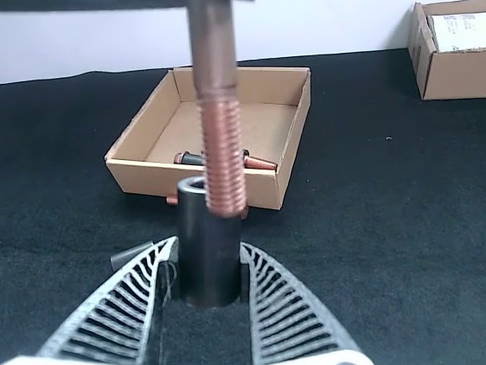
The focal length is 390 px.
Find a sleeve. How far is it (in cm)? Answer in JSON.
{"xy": [207, 264], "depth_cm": 11.9}
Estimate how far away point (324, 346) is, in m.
0.086
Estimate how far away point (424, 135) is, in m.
0.343
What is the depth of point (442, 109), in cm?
36.2
